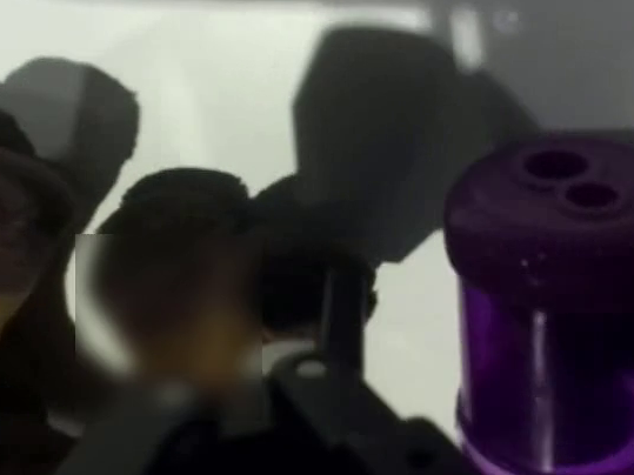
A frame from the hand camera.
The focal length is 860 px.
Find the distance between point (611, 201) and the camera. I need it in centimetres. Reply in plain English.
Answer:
Its depth is about 14.0 cm.
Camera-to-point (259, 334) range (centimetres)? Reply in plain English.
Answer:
The camera is 16.5 cm from point (259, 334).
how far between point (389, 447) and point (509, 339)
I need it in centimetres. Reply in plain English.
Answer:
I'd say 5.1 cm.
